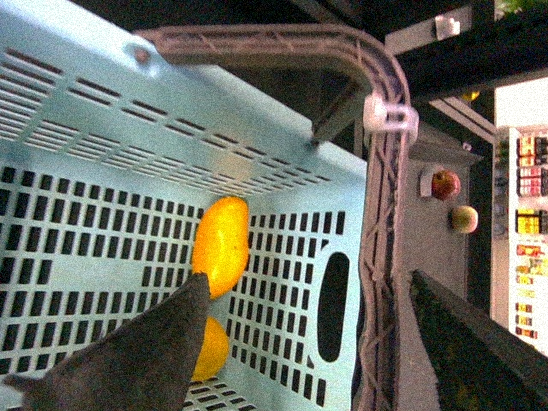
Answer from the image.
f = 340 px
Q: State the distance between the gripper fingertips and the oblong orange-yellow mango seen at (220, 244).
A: 27.8 centimetres
